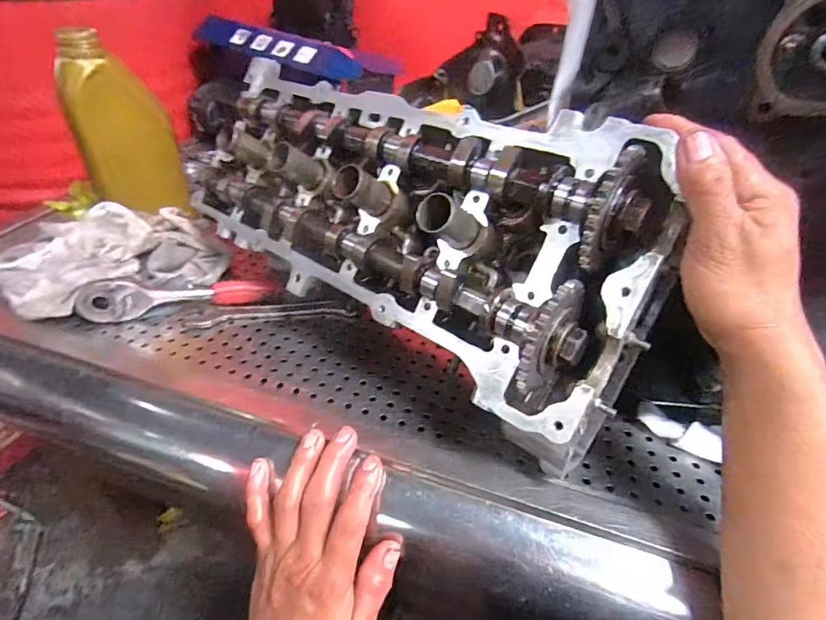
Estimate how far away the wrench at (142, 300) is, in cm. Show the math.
Edges: (75, 295), (272, 294)
Actual span across the view ≈ 20.5 cm
Apparent span = √((272 - 75)² + (295 - 294)²) = 197 px
Focal length ≈ 450 px
Distance from the camera = focal length × actual span / apparent span = 450 × 20.5 / 197 = 46.8 cm
